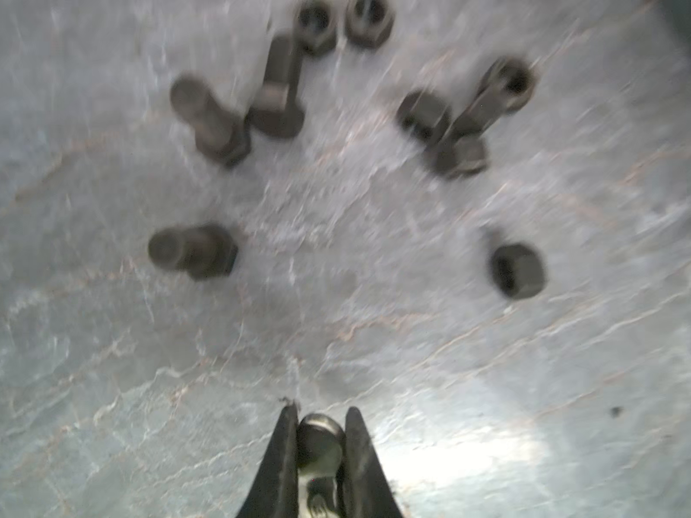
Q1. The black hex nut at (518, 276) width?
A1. Around 2.2 cm

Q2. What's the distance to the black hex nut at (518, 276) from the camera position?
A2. Around 12.0 cm

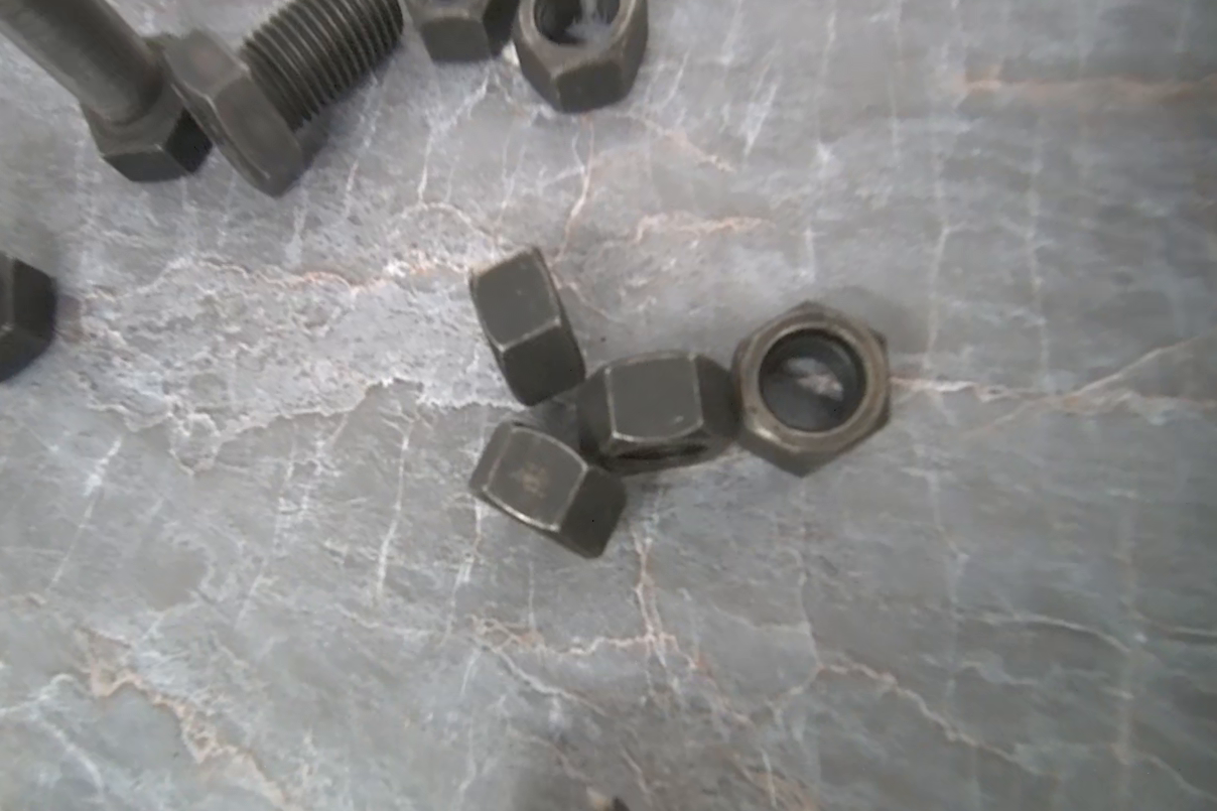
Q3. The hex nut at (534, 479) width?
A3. Around 1.2 cm

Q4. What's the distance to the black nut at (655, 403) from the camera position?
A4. Around 9.4 cm

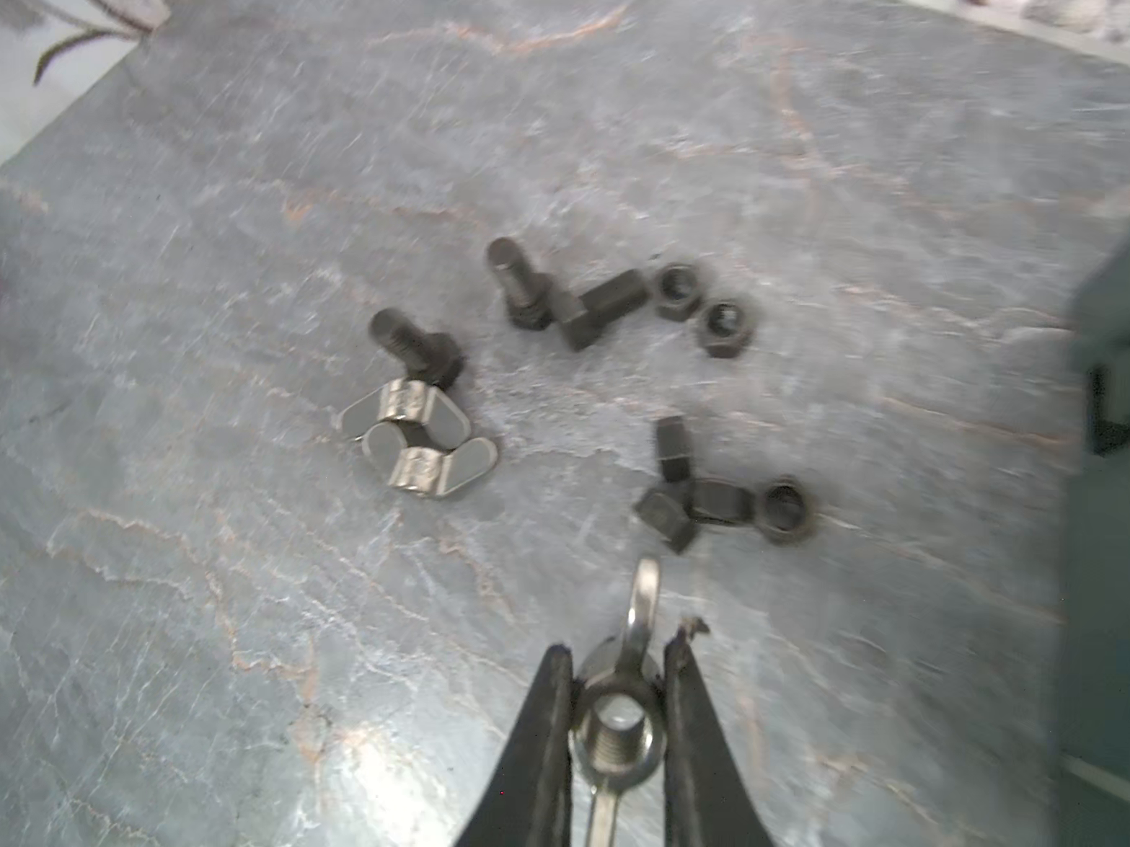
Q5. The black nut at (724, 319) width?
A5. Around 2.2 cm

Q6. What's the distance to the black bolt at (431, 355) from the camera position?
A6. Around 21.3 cm

